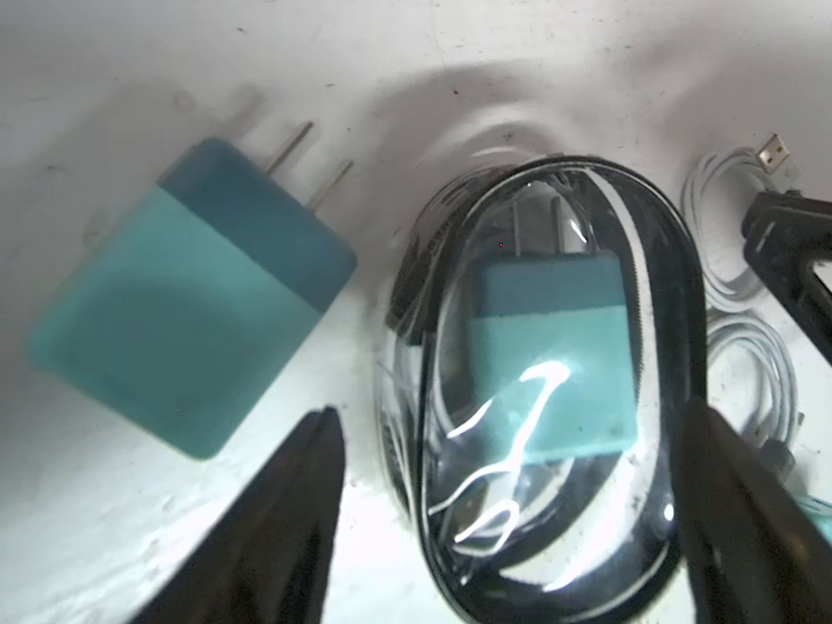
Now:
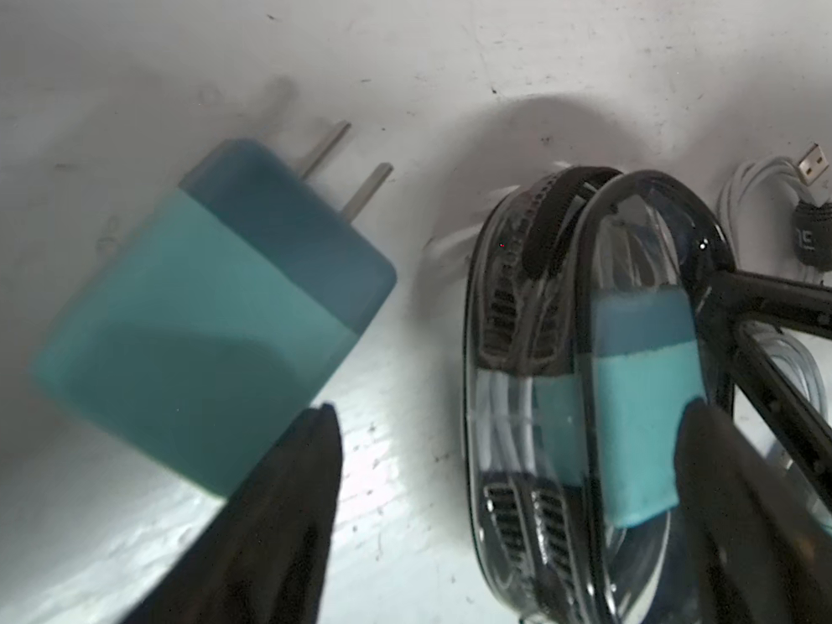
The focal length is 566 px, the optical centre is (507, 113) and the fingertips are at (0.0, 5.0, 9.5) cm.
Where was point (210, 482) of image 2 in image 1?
[192, 449]
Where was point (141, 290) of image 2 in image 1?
[124, 277]
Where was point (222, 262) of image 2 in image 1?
[197, 250]
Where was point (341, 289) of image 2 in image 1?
[306, 273]
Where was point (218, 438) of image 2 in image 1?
[197, 405]
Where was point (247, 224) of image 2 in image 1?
[219, 216]
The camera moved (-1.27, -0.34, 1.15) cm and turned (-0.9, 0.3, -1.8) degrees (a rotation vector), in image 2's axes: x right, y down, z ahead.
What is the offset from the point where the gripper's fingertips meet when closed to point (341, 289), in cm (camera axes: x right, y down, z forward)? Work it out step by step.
In image 1: (306, 273)
Lens distortion: small
With the camera's turn undone = (306, 273) rotated by (0.9, -0.3, 1.8) degrees = (299, 257)
Shift in x = 299 - 341 = -42 px
Pixels from centre = 299 - 507 = -208 px
Depth = (focal length * move right - pixels from centre * move ahead) / shift = (566 * (-1.27) - (-208) * 1.15) / (-42) = (-718.82 - (-239.2)) / (-42) = -479.62 / (-42) = 11.4 cm
Right of the camera: about -3.3 cm
Down from the camera: about 3.3 cm
Offset = (right, down, depth) - fingertips = (-3.3, 3.3, 11.4) - (0.0, 5.0, 9.5) = (-3.3, -1.7, 1.9) cm
If I closed now, would that point be between the fingertips? no
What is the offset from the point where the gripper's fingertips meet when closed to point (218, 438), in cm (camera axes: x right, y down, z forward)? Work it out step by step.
In image 1: (197, 405)
Lens distortion: small
With the camera's turn undone = (197, 405) rotated by (0.9, -0.3, 1.8) degrees = (187, 385)
Shift in y = 385 - 438 = -53 px
Pixels from centre = 385 - 113 = 272 px
Depth = (focal length * move down - pixels from centre * move ahead) / shift = (566 * (-0.34) - 272 * 1.15) / (-53) = (-192.44 - 312.8) / (-53) = -505.24 / (-53) = 9.5 cm
Right of the camera: about -4.9 cm
Down from the camera: about 5.1 cm
Offset = (right, down, depth) - fingertips = (-4.9, 5.1, 9.5) - (0.0, 5.0, 9.5) = (-4.9, 0.1, 0.0) cm
If I closed now, would that point be between the fingertips? maybe
